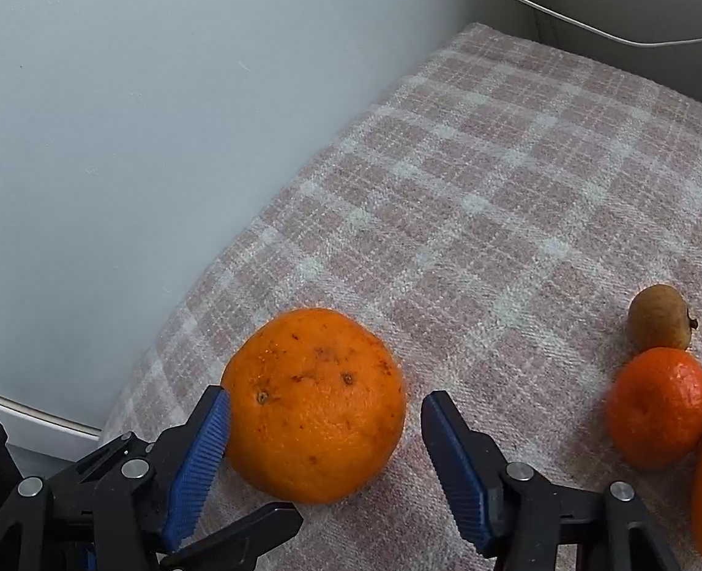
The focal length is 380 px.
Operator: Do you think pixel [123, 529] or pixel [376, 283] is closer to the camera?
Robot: pixel [123, 529]
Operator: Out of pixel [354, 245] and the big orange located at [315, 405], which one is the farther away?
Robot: pixel [354, 245]
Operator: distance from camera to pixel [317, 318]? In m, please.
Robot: roughly 0.134 metres
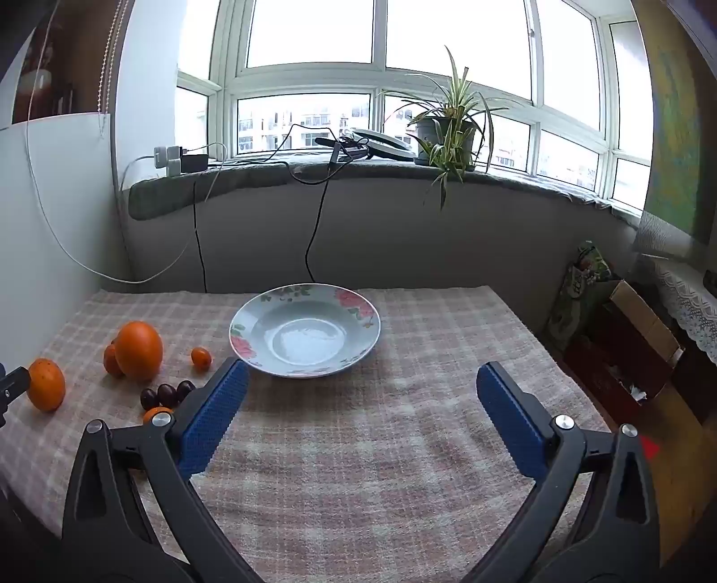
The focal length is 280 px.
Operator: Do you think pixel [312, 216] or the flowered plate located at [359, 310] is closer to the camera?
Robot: the flowered plate located at [359, 310]
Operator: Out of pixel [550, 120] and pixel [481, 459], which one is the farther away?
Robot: pixel [550, 120]
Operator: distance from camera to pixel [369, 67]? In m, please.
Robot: roughly 0.962 metres
